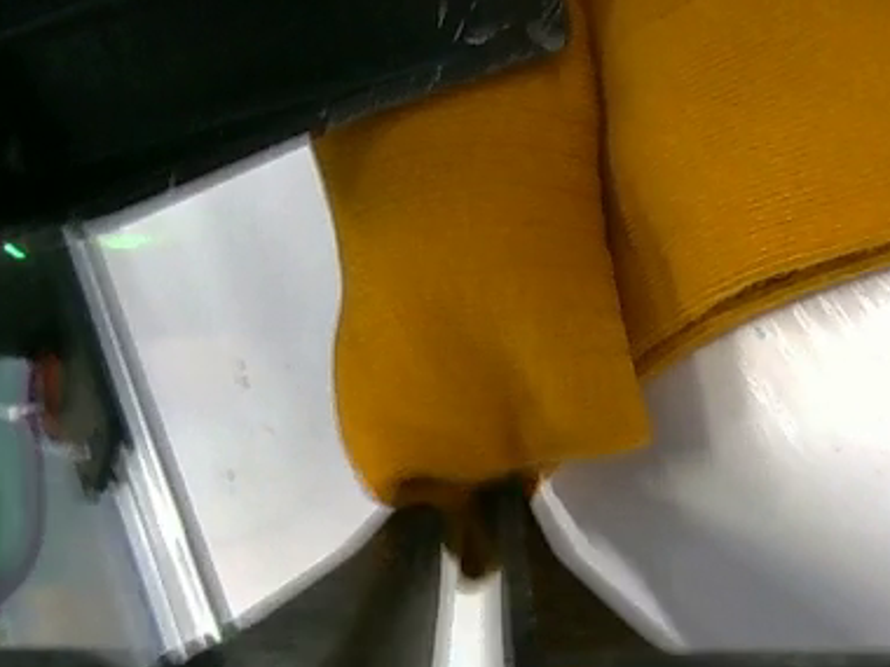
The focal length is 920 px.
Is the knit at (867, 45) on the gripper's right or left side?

right

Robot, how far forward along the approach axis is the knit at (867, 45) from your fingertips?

about 1.5 cm

